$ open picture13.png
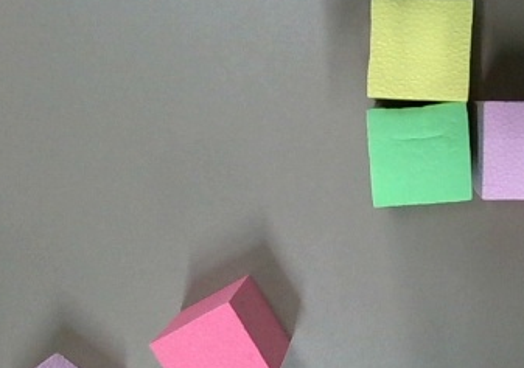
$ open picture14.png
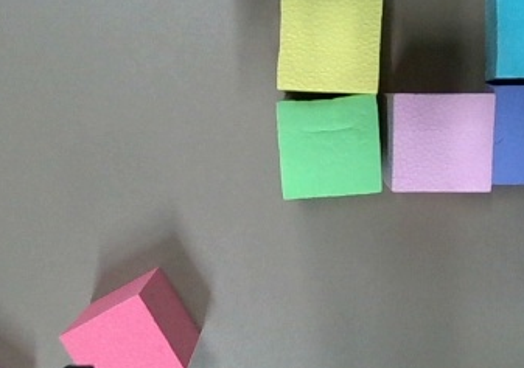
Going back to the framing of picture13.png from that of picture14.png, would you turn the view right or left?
left

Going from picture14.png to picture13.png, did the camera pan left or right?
left

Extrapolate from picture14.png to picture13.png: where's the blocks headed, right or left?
right

